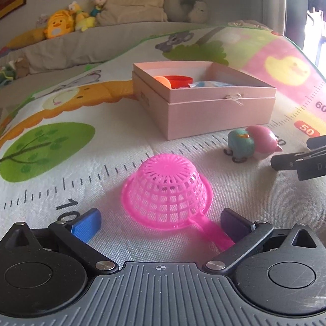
[request] For this image, is the camera closer to point <224, 219> or not, when compared with the pink box at <209, 113>? Answer in JSON.
[reply] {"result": true}
[request] Can you estimate how far point <136, 17> is from point <261, 145>? Give it in centimetres. Answer in JSON.
[reply] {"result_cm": 119.4}
[request] Could you check if the pig toy at <255, 144> is closer to the camera than 30 centimeters? Answer in JSON.
[reply] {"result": true}
[request] Report the depth value at point <196, 160>. Give it in centimetres. Answer in JSON.
[reply] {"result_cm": 21.4}
[request] is point <136, 17> closer than 200 centimeters to the camera
Answer in JSON.
[reply] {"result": true}
